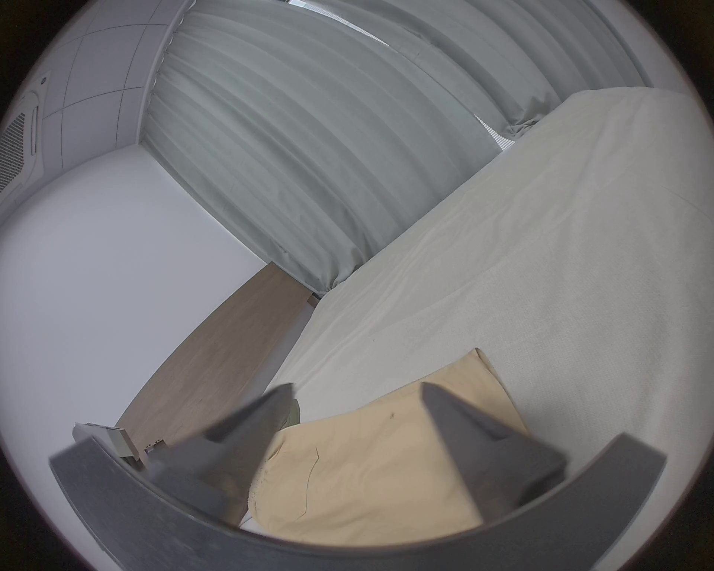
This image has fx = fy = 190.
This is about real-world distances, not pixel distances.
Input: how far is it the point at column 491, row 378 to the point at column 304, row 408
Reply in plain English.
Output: Just about 0.451 m.
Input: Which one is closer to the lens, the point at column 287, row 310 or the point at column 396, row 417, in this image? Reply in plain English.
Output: The point at column 396, row 417, it seems.
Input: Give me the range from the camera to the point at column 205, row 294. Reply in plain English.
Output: Maybe 0.976 m.
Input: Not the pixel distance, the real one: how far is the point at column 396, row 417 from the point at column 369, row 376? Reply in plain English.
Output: 0.126 m
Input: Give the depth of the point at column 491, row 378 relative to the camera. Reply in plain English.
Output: It's roughly 0.170 m from the lens.
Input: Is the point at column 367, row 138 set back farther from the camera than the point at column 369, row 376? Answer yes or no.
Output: Yes
